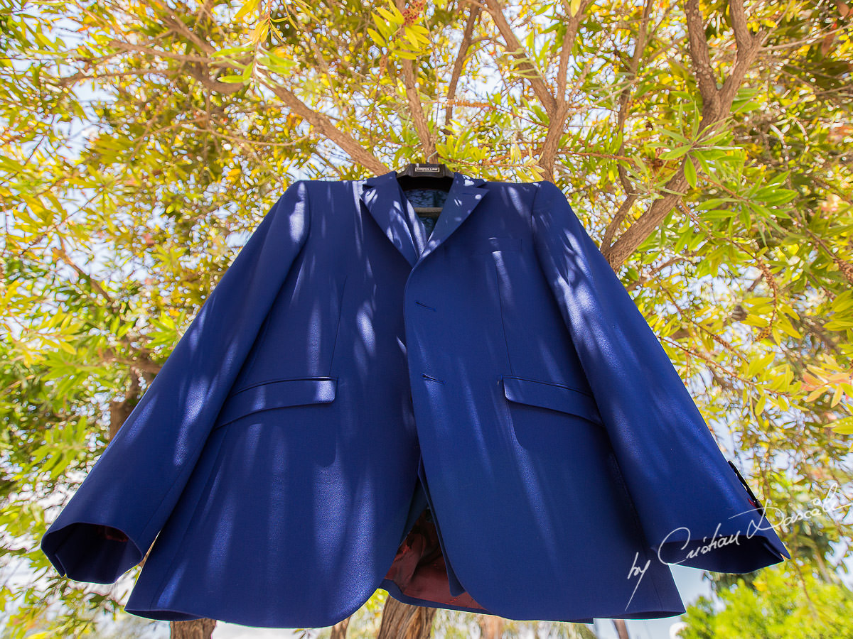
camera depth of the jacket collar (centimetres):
88
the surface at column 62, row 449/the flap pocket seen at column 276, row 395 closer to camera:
flap pocket seen at column 276, row 395
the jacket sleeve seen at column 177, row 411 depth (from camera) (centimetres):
66
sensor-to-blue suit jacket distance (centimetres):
71
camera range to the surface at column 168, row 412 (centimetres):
65
